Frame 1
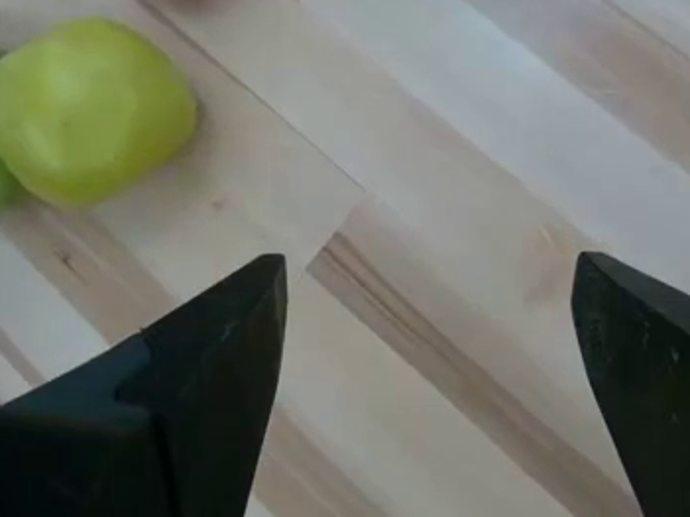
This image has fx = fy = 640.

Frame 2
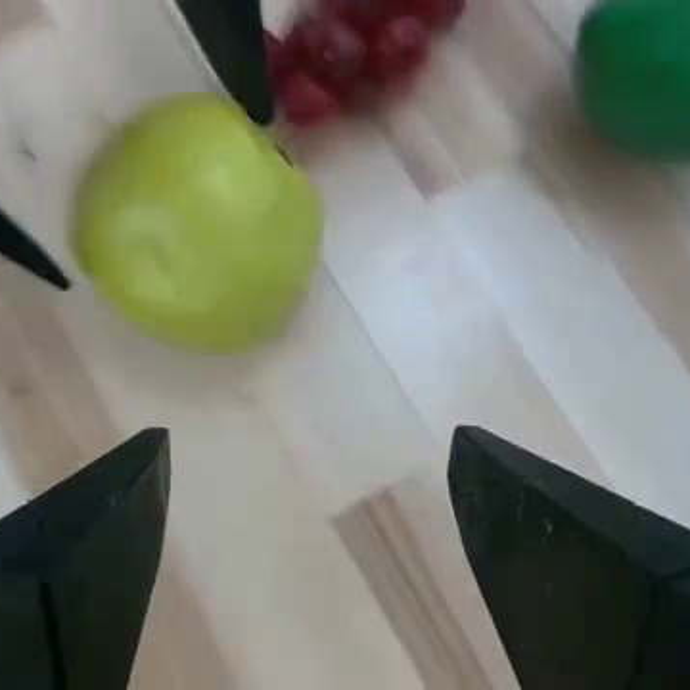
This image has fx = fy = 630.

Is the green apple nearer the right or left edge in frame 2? left
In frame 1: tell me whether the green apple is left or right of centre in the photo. left
